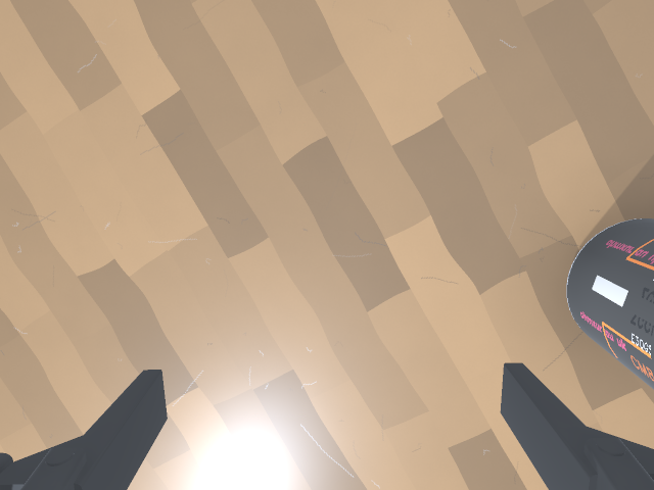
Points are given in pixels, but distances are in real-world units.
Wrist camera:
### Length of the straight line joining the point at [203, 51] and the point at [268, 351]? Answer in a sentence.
From the point at [203, 51] to the point at [268, 351] it is 16 cm.

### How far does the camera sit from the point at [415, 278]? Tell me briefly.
The point at [415, 278] is at a depth of 24 cm.

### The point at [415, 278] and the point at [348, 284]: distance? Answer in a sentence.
The distance from the point at [415, 278] to the point at [348, 284] is 3 cm.

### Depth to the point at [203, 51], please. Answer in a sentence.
The range from the camera to the point at [203, 51] is 23 cm.

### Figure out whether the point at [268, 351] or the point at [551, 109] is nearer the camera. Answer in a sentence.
Of the point at [551, 109] and the point at [268, 351], the lower depth value goes to the point at [551, 109].

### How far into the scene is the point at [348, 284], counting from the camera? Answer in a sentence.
The estimated depth of the point at [348, 284] from the camera is 24 cm.

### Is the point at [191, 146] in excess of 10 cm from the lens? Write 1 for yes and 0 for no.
1

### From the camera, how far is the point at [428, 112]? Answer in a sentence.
The point at [428, 112] lies at roughly 22 cm from the camera.

